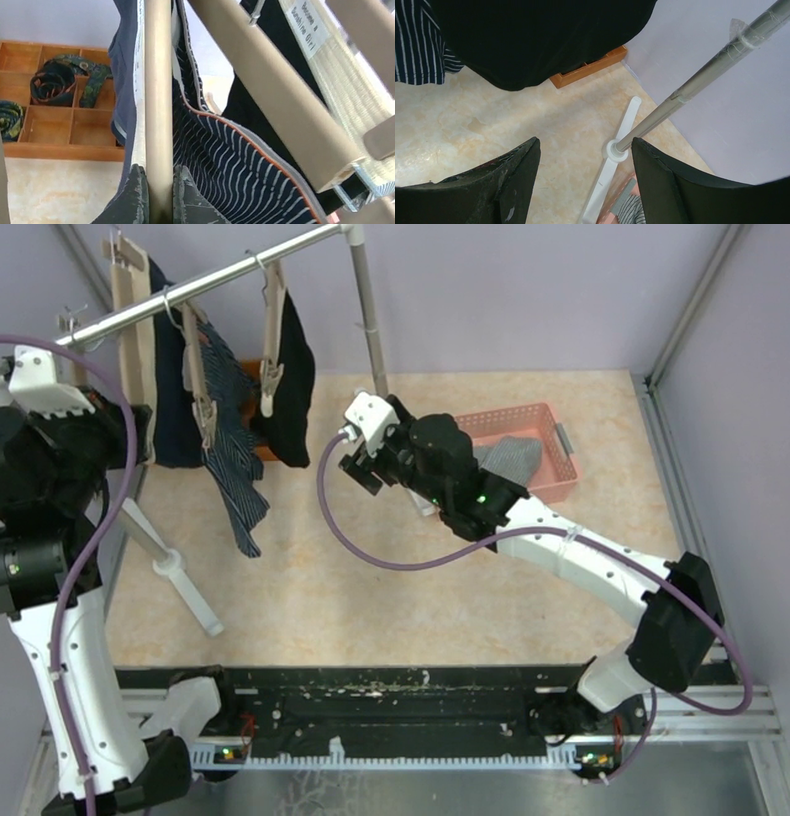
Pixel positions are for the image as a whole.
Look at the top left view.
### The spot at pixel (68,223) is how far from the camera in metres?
0.535 metres

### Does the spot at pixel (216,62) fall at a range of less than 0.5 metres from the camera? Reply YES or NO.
NO

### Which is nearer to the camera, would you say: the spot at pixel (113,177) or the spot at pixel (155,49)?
The spot at pixel (155,49)

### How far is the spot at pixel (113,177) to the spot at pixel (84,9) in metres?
0.343 metres

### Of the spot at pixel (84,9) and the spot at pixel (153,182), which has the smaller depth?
The spot at pixel (153,182)

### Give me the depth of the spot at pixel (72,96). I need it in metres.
0.631 metres

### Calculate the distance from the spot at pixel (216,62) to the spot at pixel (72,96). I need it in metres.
0.351 metres

